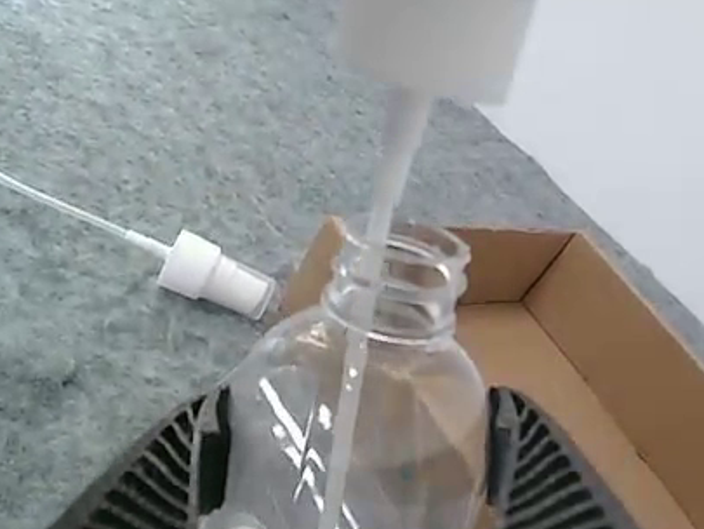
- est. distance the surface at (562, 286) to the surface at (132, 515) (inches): 12.3
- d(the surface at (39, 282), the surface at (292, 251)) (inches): 4.4
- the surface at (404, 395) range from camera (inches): 4.9
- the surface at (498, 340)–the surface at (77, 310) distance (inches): 7.4
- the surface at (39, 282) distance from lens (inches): 11.1
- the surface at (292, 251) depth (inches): 14.0
